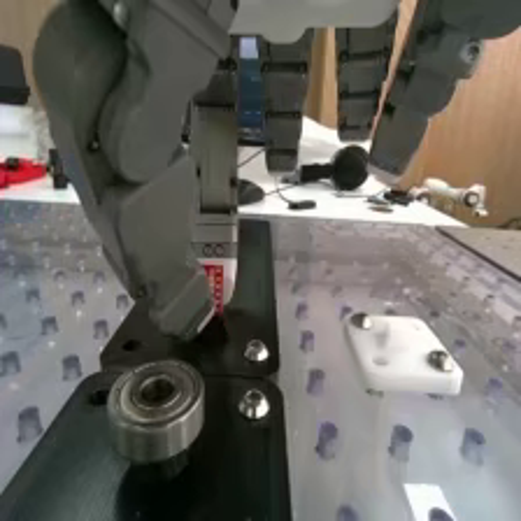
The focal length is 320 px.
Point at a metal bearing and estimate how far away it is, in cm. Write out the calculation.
Position in the image: (154, 408)
Opposite edges: (108, 411), (203, 411)
Size in pixels = 203 − 108 = 95 px
True size ≈ 2.3 cm
Distance = focal length × true size ÷ size in pixels = 320 × 2.3 ÷ 95 = 7.7 cm
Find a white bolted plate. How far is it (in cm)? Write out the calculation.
Position in the image: (401, 352)
Opposite edges: (355, 351), (453, 357)
Size in pixels = √((453 − 355)² + (357 − 351)²) = 98 px
True size ≈ 3.8 cm
Distance = focal length × true size ÷ size in pixels = 320 × 3.8 ÷ 98 = 12.4 cm
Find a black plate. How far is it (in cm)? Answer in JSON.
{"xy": [250, 466], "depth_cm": 8.5}
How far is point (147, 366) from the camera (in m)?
0.090
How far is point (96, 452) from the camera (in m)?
0.086
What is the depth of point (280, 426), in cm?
9.7
